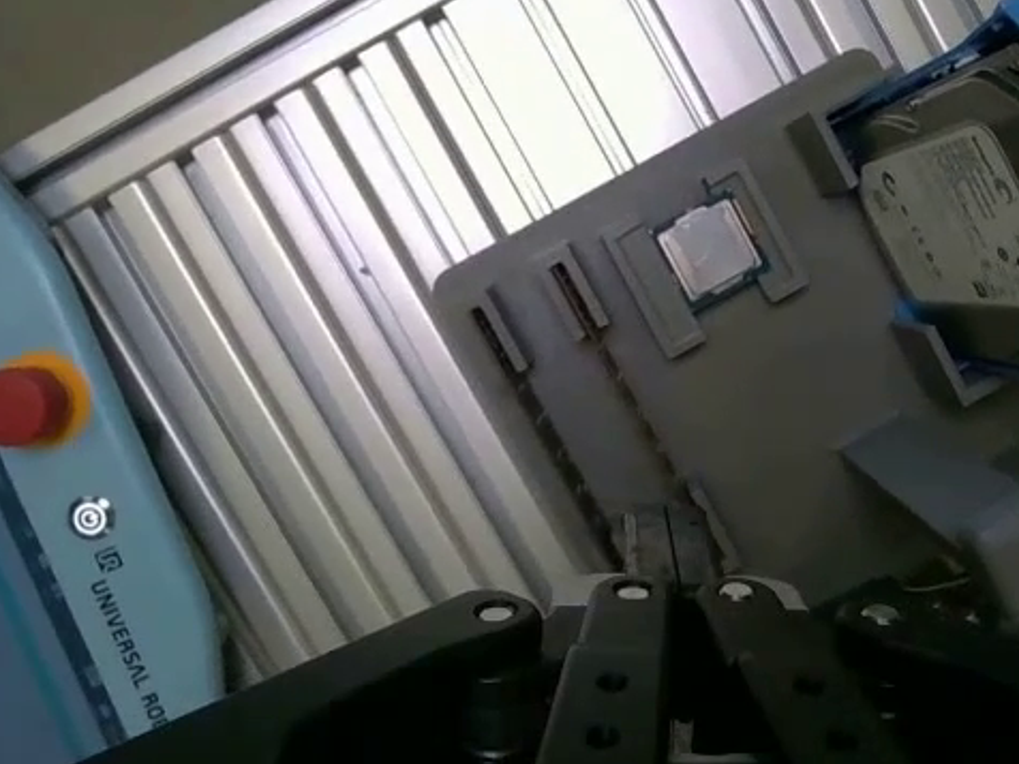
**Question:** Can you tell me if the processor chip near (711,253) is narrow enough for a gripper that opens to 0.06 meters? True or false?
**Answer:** true

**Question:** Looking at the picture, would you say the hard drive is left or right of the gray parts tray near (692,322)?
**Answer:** right

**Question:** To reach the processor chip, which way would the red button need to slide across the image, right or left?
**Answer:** right

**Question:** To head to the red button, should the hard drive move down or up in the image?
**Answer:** down

